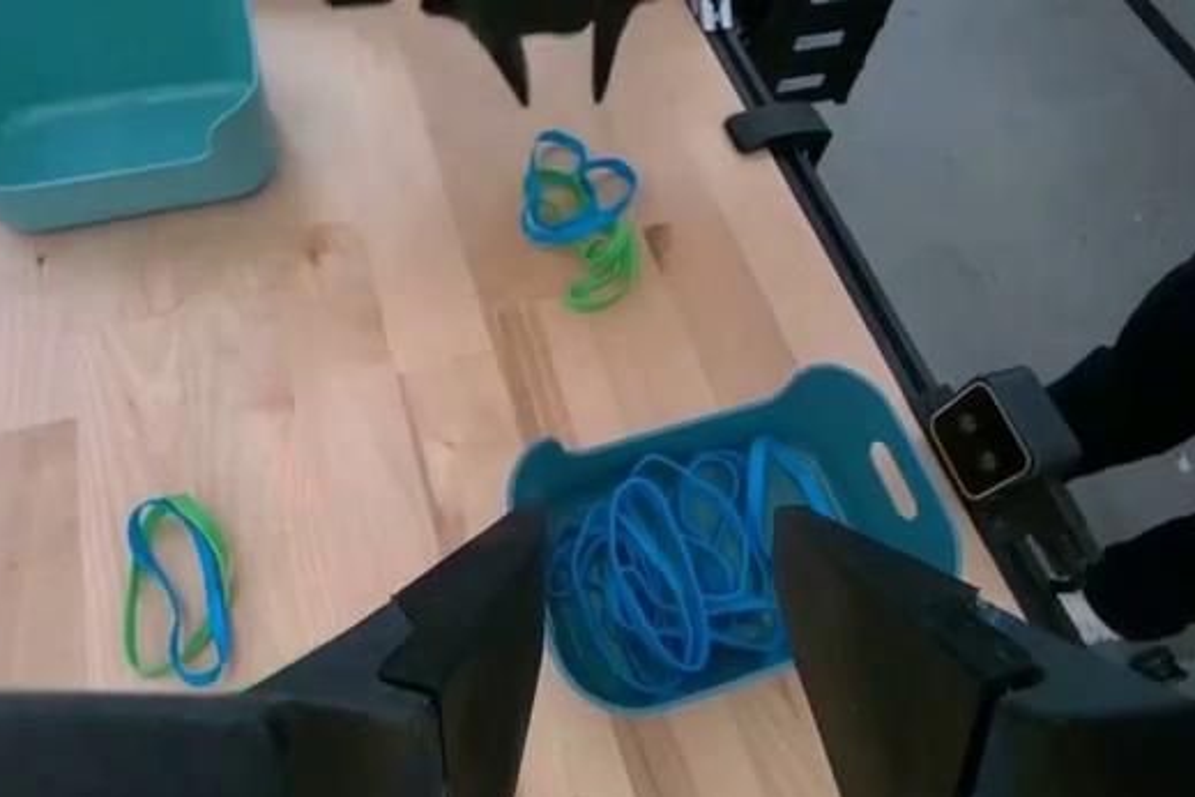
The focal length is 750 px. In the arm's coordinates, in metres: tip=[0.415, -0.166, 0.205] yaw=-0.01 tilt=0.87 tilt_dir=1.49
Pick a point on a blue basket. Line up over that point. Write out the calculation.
Blue basket: pixel (901, 473)
Where the gripper would land: (579, 734)
Gap right in the picture: about 0.121 m
Gap up in the picture: about 0.089 m
Picture right, in the arm's axes = (cos(yaw), sin(yaw)) = (cos(-0.01), sin(-0.01)) = (1.000, -0.010)
Picture up, in the arm's axes = (-sin(yaw), cos(yaw)) = (0.010, 1.000)
Move = gap right * picture right + gap up * picture up = 0.121 * (1.000, -0.010) + 0.089 * (0.010, 1.000) = (0.122, 0.088) m
Goal = tip + move = (0.415, -0.166) + (0.122, 0.088) = (0.537, -0.078) m
Distance to move = sqrt(0.122^2 + 0.088^2) = 0.150 m
Lined up to begin with (within 0.02 m)? 0.150 >= 0.02, so no
